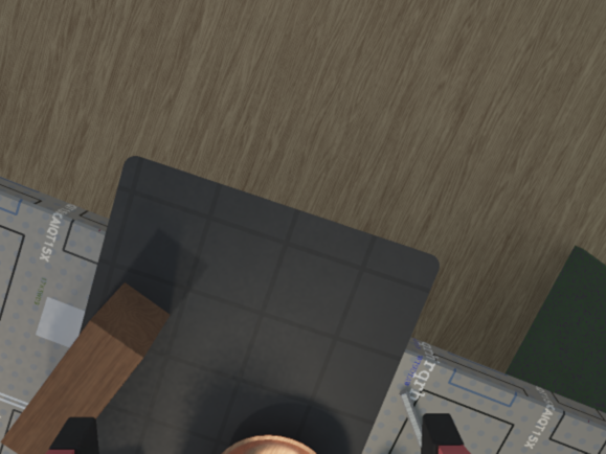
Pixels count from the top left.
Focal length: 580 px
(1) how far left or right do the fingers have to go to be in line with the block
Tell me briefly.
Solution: Roughly 12.0 cm to the left for the block.
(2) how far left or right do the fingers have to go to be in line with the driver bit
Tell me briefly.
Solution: Roughly 9.9 cm to the right for the driver bit.
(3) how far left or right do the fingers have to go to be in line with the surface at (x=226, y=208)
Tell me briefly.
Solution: Roughly 3.6 cm to the left for the surface at (x=226, y=208).
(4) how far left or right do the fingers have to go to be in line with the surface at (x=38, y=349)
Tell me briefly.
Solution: Roughly 18.4 cm to the left for the surface at (x=38, y=349).
